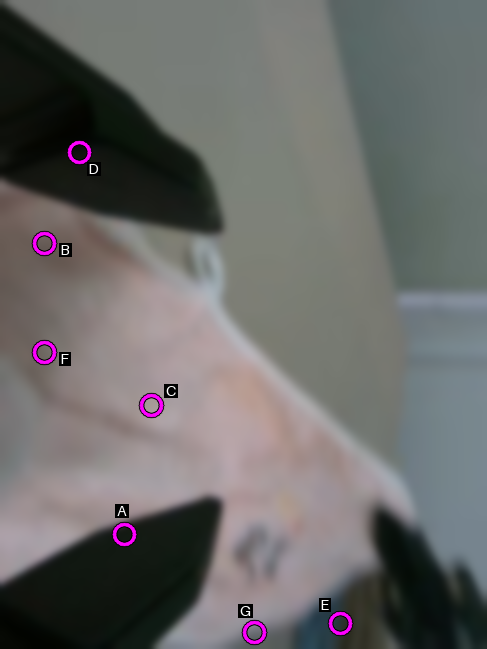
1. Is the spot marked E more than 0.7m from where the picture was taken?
no
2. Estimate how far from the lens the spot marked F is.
Around 0.173m.
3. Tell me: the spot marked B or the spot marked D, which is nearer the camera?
The spot marked D is closer to the camera.
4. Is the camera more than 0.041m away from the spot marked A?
yes
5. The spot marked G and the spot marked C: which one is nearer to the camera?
Should be the spot marked C.
